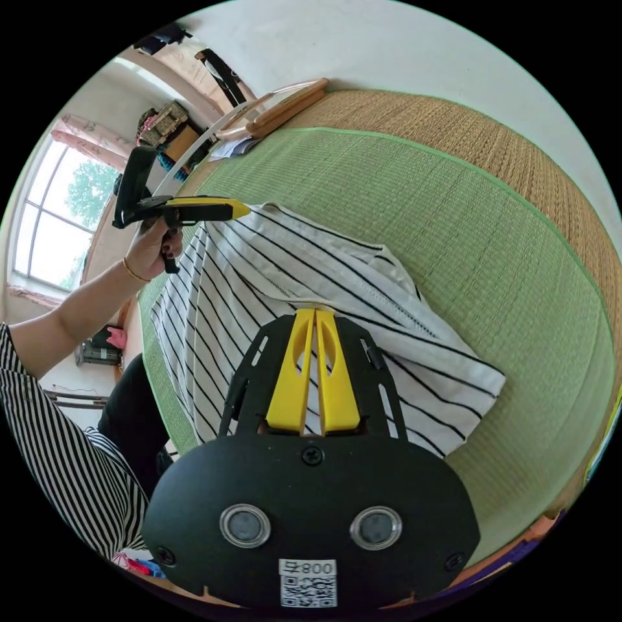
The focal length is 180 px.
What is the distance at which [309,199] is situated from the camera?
28.0 centimetres

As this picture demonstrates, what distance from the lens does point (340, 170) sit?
264 millimetres

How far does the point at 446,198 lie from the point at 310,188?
229 millimetres

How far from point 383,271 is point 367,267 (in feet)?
0.060

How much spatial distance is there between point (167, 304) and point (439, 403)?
57.3cm

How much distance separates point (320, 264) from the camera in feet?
0.772

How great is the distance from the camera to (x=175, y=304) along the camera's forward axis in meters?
0.367

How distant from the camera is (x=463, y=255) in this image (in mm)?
172

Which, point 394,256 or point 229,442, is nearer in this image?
point 229,442

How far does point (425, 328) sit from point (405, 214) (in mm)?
159

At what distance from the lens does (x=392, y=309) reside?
0.611 feet

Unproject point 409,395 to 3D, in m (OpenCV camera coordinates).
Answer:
(0.097, 0.080, 0.161)

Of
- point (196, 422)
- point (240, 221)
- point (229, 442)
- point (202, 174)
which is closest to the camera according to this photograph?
point (229, 442)

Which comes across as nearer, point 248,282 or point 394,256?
point 394,256

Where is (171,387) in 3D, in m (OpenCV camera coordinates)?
(-0.320, 0.157, 0.317)

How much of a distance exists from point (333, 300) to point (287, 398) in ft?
0.529

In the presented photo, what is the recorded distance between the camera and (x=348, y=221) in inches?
9.59

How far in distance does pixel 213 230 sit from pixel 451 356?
48.5cm

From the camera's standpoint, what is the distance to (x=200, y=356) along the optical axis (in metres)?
0.287

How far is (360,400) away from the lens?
0.067 metres

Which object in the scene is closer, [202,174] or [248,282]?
[248,282]

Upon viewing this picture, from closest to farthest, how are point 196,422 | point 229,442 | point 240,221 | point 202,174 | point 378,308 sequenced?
point 229,442 → point 378,308 → point 196,422 → point 240,221 → point 202,174

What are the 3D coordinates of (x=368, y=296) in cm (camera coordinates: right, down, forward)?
(6.1, -2.3, 19.9)
